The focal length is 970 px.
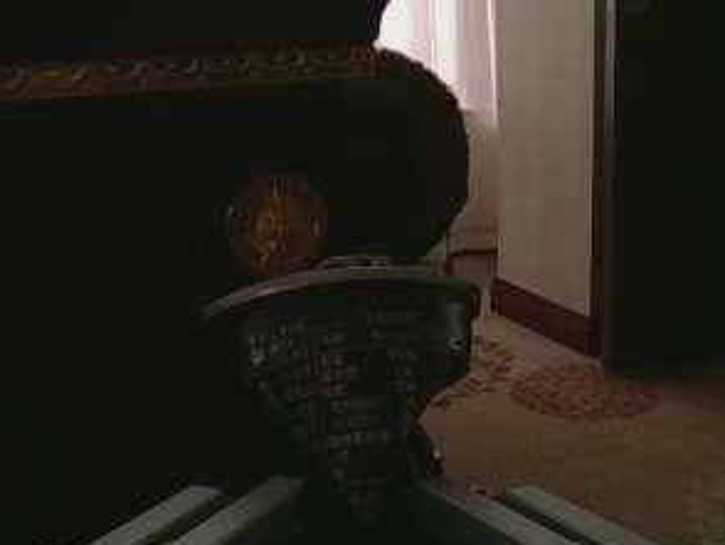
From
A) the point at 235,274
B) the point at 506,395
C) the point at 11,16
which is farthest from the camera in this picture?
the point at 506,395

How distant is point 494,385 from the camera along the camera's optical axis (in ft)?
6.749

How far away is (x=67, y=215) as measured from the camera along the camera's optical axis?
0.347 metres

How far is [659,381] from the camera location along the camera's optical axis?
6.734 ft

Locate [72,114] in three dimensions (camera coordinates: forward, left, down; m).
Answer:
(0.339, 0.104, -0.057)

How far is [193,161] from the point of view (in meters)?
0.361

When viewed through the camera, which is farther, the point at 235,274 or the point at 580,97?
the point at 580,97

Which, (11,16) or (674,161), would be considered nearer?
(11,16)

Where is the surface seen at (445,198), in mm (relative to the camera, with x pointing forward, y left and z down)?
(1323, -111, -102)

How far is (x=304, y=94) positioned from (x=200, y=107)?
0.041 meters

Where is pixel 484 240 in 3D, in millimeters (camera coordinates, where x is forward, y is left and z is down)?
(3014, -372, -102)

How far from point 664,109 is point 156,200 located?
5.861ft

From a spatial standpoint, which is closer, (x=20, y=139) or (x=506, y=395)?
(x=20, y=139)

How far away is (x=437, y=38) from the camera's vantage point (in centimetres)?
286.2

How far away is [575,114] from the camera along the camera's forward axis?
2.113m

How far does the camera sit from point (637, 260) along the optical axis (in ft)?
6.733

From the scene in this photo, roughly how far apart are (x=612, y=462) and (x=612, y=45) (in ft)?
2.661

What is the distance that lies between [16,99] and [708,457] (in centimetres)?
161.4

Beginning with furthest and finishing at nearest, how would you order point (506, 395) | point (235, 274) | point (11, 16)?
point (506, 395) → point (235, 274) → point (11, 16)

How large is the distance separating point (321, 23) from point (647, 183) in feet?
5.760

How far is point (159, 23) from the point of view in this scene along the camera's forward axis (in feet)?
1.124

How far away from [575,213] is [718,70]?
0.421m

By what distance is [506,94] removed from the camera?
2388mm
